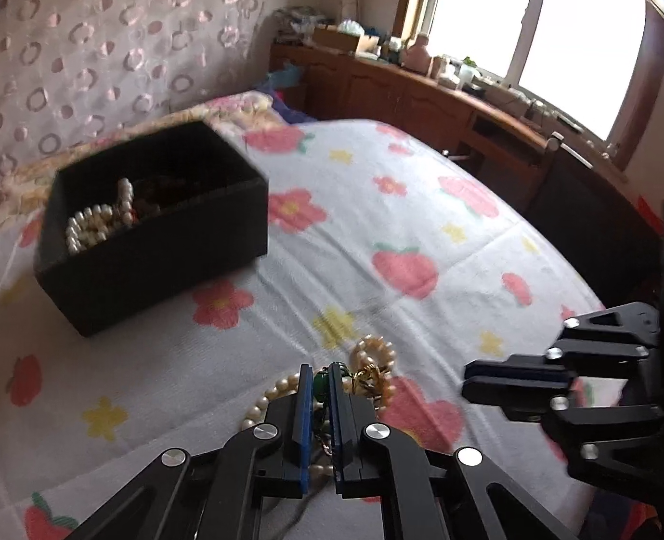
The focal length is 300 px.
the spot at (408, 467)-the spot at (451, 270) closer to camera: the spot at (408, 467)
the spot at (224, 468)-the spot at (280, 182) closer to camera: the spot at (224, 468)
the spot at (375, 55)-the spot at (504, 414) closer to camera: the spot at (504, 414)
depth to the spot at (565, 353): 11 centimeters
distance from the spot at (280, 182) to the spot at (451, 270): 16 centimeters
